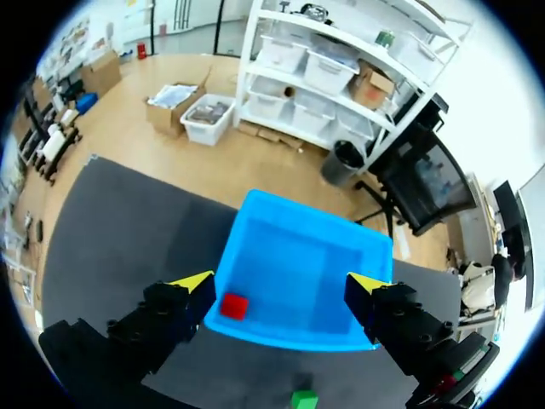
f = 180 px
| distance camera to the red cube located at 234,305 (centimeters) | 19 |
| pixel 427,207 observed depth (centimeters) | 76 |
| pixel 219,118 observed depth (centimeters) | 115 |
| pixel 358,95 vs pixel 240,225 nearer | pixel 240,225 |
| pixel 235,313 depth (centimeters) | 18 |
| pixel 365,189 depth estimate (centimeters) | 134 |
